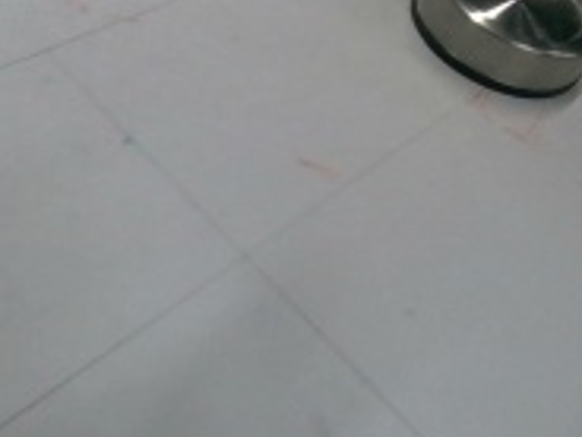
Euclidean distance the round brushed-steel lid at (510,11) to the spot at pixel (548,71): 1.1 in.
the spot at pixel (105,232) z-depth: 7.1 in.
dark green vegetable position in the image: Not found.
